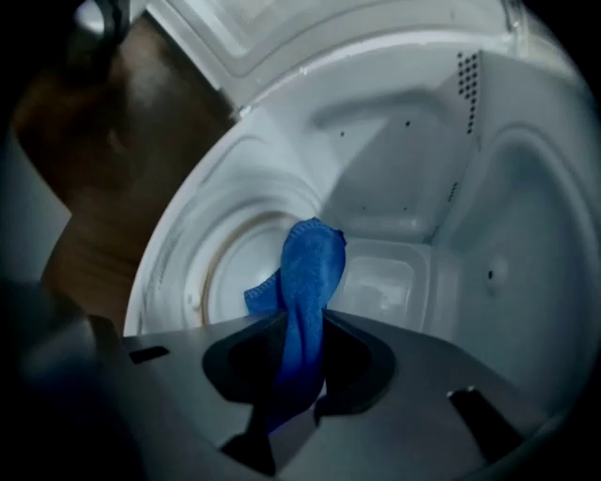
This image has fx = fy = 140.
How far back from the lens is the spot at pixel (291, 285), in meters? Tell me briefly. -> Its depth is about 0.106 metres.
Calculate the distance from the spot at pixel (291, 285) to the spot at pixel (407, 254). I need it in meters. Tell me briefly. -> Looks like 0.232 metres.
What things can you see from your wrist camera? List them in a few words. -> Blue fabric item, white container, gripper jaws, brown surface
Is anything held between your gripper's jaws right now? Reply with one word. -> Yes
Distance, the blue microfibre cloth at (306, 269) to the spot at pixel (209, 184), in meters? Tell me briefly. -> Straight line: 0.093 metres.
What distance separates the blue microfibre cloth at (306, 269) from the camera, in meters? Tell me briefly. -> Roughly 0.107 metres from the viewpoint.
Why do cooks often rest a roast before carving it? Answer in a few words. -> So it keeps its juices
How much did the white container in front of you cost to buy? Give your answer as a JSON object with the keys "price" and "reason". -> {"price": null, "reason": "The photo doesn't show what it cost."}
